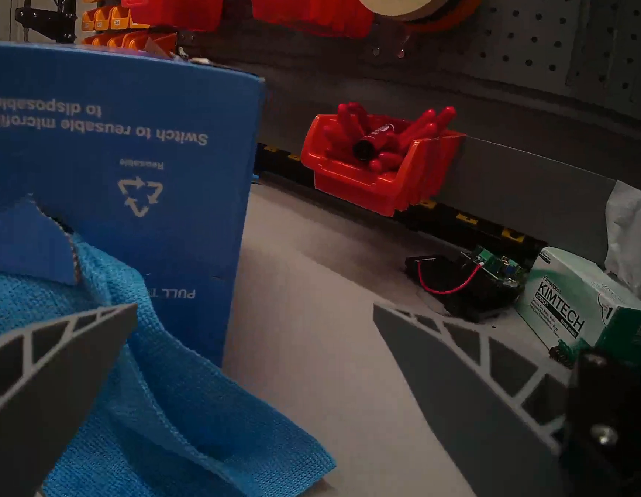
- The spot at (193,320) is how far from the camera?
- ~0.169 m
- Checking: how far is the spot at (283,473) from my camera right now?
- ~0.169 m
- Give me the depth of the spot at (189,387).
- ~0.143 m
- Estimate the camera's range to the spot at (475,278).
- ~0.349 m
